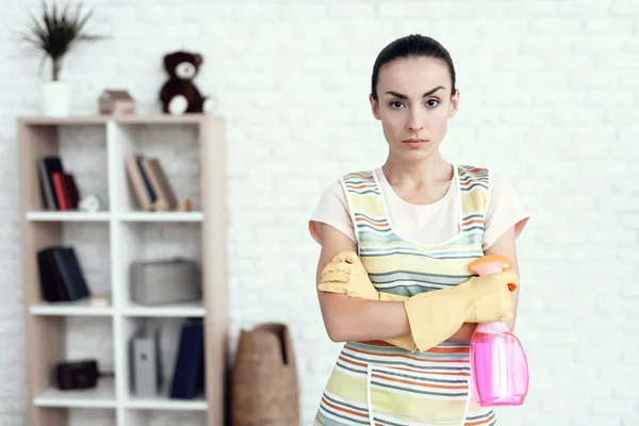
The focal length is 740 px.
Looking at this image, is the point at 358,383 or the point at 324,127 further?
the point at 324,127

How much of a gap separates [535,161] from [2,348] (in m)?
2.48

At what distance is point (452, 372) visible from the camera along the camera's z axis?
4.43 ft

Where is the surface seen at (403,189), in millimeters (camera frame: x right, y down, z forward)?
(163, -47, 1433)

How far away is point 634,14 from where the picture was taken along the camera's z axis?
294 centimetres

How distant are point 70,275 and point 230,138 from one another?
0.89 metres

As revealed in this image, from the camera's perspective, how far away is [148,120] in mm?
2910

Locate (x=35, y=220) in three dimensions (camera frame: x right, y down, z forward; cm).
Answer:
(-118, 3, 305)

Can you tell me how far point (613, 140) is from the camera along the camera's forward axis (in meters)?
2.99

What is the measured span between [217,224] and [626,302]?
5.64ft

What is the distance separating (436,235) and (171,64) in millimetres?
2023

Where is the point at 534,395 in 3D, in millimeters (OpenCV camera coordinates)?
(903, 769, 3098)

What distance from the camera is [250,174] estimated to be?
317cm

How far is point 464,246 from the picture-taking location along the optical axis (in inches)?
53.4

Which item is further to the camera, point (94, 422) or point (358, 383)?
point (94, 422)

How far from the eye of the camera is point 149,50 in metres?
3.17

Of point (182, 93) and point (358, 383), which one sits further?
point (182, 93)

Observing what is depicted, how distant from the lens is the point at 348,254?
1364 mm

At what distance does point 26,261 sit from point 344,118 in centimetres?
143

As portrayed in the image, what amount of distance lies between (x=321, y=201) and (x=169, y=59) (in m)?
1.84

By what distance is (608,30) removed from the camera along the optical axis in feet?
9.70
